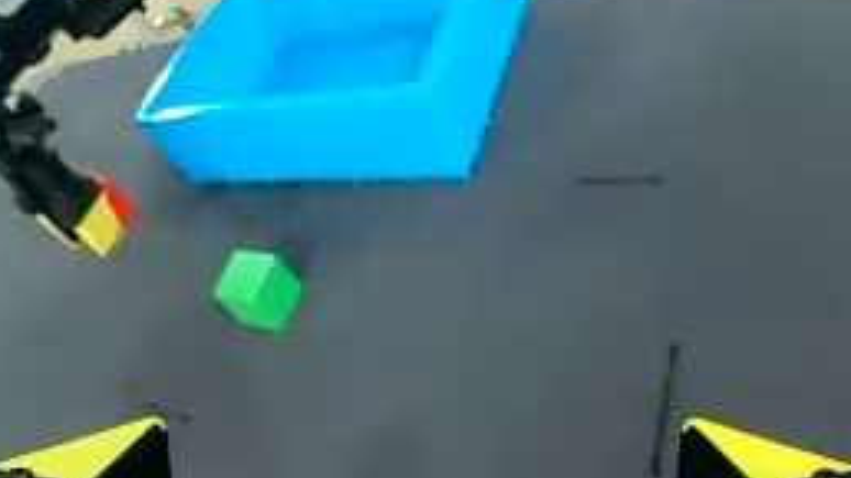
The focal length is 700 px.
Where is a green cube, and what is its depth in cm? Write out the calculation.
Location: (262, 295)
Endpoints: (222, 271), (296, 308)
Size in the image = √((296 − 222)² + (308 − 271)²) = 83 px
Real size ≈ 4.5 cm
Depth = focal length × real size / size in the image = 700 × 4.5 / 83 = 38.0 cm
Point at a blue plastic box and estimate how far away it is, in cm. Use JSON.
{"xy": [347, 64], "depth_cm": 50.6}
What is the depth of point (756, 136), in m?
0.329
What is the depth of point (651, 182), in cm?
33.7
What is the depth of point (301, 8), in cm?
52.3
